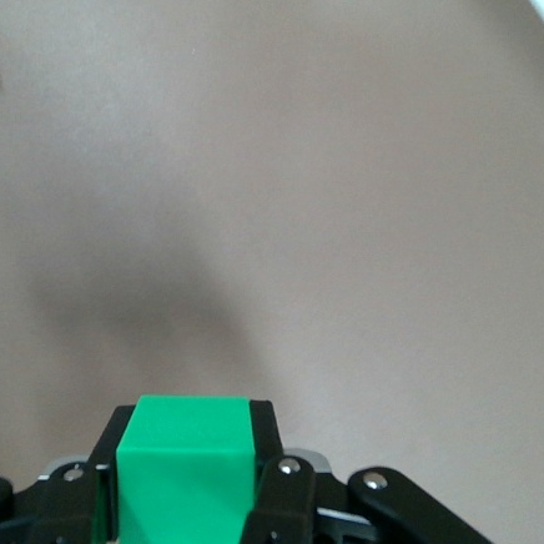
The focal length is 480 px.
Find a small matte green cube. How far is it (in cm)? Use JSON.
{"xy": [187, 449], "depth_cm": 11.9}
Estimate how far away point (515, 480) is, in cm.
26.9
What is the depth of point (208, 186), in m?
0.314
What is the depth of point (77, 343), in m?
0.295
